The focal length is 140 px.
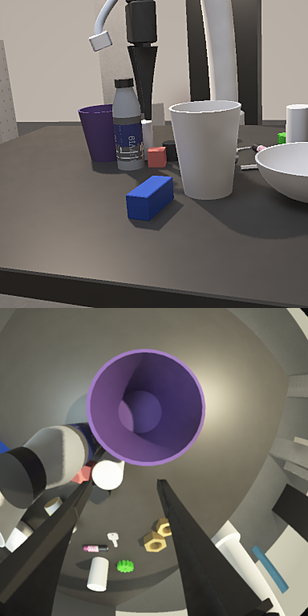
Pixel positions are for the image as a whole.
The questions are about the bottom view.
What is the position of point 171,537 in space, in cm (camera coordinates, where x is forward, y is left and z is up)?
(25.7, -3.8, -15.3)

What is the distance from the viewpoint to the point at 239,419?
205mm

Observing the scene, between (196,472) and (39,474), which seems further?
(196,472)

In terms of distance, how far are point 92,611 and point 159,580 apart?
43.6 cm

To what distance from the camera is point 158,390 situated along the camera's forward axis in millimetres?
149

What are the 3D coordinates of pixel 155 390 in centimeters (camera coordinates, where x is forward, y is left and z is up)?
(15.3, -0.4, 8.5)

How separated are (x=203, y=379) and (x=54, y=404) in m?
0.221

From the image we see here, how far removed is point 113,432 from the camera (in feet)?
0.412

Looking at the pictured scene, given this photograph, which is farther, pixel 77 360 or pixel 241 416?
pixel 241 416

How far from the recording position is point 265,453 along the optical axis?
0.238 m

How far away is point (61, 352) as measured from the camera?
0.417 feet

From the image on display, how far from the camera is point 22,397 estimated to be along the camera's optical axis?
0.132 meters

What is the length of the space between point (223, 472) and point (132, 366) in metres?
0.215

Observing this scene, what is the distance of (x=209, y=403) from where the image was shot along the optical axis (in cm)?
18.9

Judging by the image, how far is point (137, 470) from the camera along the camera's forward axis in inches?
7.92

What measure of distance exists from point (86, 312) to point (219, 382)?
0.242 m
